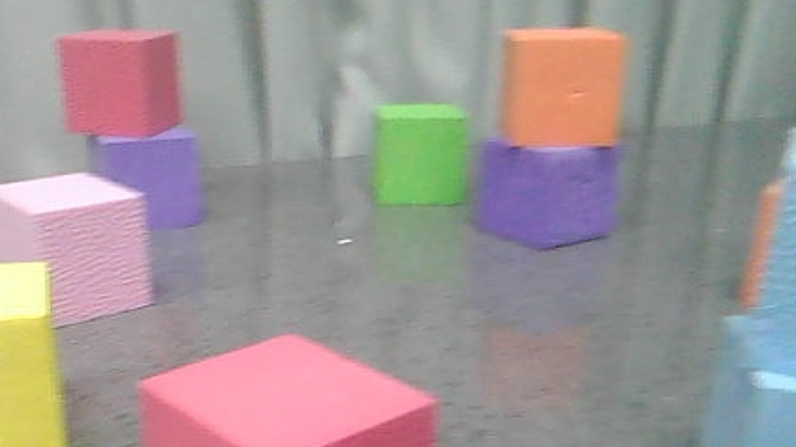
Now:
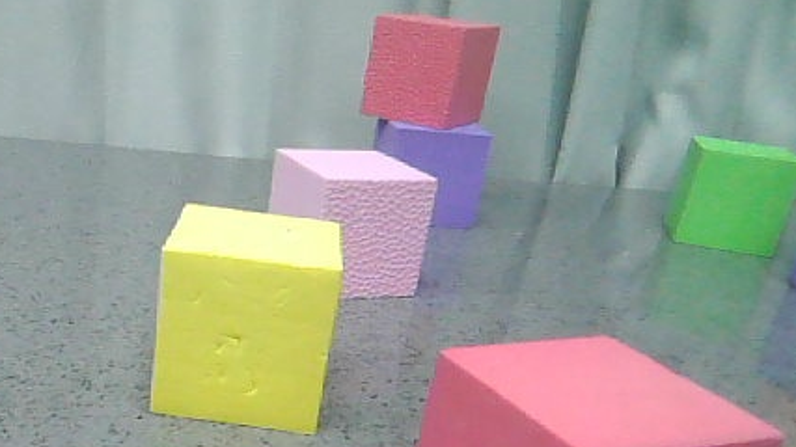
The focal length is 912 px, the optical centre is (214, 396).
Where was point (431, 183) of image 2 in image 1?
[137, 199]
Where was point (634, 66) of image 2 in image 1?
[317, 45]
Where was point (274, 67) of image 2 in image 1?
out of view
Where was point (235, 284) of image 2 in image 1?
out of view
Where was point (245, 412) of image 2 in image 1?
out of view
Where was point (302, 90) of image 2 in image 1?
[15, 111]
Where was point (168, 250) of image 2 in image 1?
out of view
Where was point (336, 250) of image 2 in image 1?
[41, 293]
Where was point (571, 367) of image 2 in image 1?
[261, 372]
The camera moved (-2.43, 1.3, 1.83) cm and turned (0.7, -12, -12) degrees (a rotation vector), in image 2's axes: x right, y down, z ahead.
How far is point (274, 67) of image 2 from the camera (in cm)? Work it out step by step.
Match in image 1: out of view, so can't triangulate
Depth ≈ 71.4 cm
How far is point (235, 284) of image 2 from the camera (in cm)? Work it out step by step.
Match in image 1: out of view, so can't triangulate
Depth ≈ 30.3 cm
